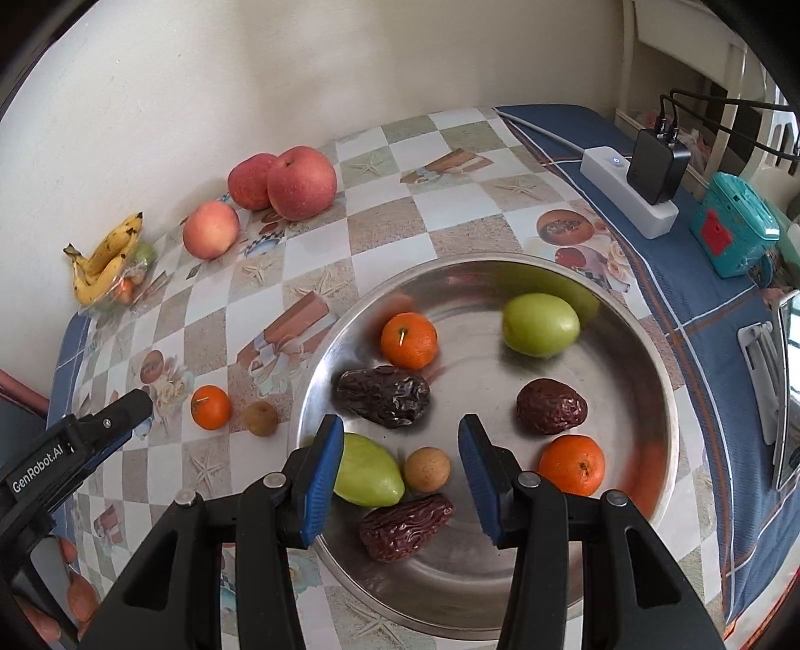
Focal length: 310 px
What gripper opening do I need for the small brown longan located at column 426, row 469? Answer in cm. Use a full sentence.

Side to side, the width of the small brown longan located at column 426, row 469 is about 2.6 cm.

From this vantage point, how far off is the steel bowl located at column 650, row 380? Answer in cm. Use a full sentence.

The camera is separated from the steel bowl located at column 650, row 380 by 13.4 cm.

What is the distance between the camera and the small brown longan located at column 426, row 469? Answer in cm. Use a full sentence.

The camera sees the small brown longan located at column 426, row 469 at a depth of 15.2 cm.

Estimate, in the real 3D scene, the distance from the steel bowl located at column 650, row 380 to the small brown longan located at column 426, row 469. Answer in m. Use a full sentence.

In the real scene, the steel bowl located at column 650, row 380 and the small brown longan located at column 426, row 469 are separated by 0.141 m, point to point.

